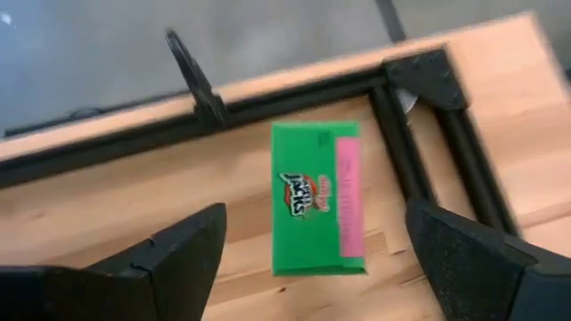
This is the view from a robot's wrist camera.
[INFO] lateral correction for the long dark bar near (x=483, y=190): Right.
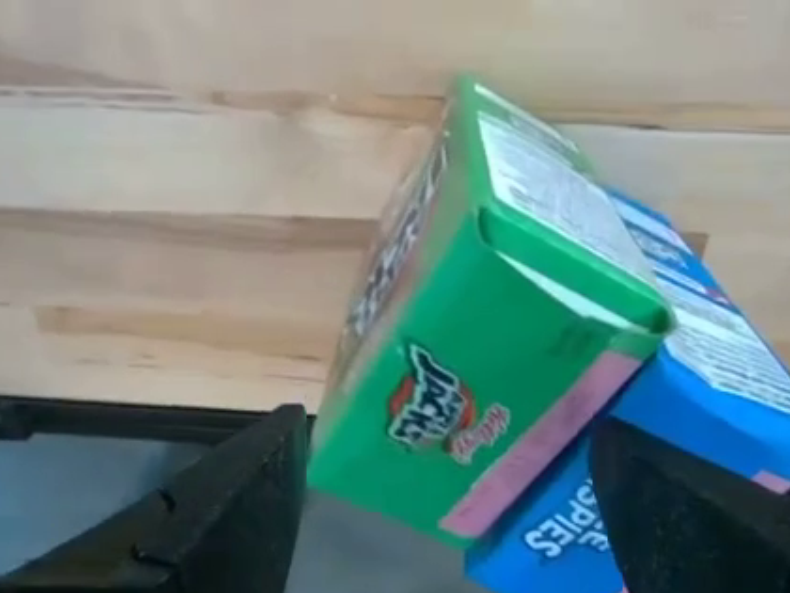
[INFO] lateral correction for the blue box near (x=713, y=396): Right.
